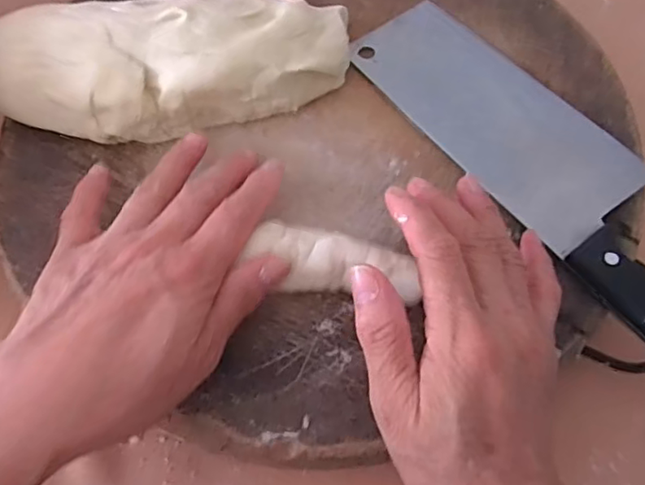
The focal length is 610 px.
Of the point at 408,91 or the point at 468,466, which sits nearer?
the point at 468,466

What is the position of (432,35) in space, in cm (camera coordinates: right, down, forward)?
(7.0, -13.2, 36.9)

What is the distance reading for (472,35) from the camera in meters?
0.368

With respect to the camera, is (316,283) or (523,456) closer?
(523,456)

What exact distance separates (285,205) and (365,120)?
0.072 m

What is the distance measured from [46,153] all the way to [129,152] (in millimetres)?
43

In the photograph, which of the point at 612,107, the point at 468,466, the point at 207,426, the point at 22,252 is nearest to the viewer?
the point at 468,466

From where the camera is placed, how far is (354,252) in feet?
0.912

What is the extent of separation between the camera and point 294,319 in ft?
0.962

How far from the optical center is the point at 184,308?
246 mm

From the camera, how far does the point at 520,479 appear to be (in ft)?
0.757

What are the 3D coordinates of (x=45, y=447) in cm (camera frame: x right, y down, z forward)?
(-9.2, 6.8, 22.0)

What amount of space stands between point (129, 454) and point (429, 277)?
0.563 feet

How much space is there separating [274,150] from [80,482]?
18.4cm

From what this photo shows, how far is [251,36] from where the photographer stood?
0.315 meters

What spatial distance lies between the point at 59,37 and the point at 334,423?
0.238 m

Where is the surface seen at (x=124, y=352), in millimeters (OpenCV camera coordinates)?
(-72, 40, 234)

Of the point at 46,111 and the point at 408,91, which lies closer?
the point at 46,111

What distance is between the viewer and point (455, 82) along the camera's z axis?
0.352 meters

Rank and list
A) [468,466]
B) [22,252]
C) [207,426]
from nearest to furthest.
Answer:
[468,466] < [207,426] < [22,252]

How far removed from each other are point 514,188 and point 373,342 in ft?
0.441

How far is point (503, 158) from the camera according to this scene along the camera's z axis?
32.6cm

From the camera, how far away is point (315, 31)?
12.88 inches
